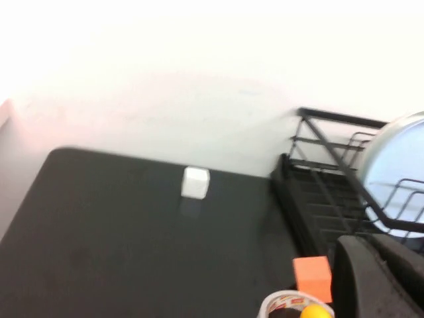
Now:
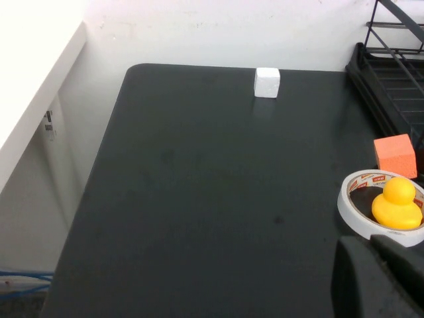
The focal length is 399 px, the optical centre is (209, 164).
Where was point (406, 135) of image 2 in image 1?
[324, 258]
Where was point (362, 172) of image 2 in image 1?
[281, 293]
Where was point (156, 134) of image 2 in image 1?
[69, 231]
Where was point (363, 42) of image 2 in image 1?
[287, 153]
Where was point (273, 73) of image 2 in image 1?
[202, 175]
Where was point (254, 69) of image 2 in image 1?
[184, 167]
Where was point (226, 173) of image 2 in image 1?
[140, 284]
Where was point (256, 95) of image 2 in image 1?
[183, 194]
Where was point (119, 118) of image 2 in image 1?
[29, 208]
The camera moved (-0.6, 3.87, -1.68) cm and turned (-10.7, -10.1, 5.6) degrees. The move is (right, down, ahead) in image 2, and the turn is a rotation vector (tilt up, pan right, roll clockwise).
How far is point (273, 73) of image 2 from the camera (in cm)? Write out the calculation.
Match in image 1: (202, 175)
Lens distortion: small
Without the rotation = (202, 175) rotated by (10.7, 10.1, -5.6) degrees = (271, 97)
Disparity in y = 97 - 73 = 24 px
Pixels from centre = 97 - 164 = -67 px
Depth = (focal length * move down - pixels from centre * move ahead) / disparity = (399 * 3.87 - (-67) * (-1.68)) / 24 = (1544.13 - 112.56) / 24 = 1431.57 / 24 = 59.6 cm
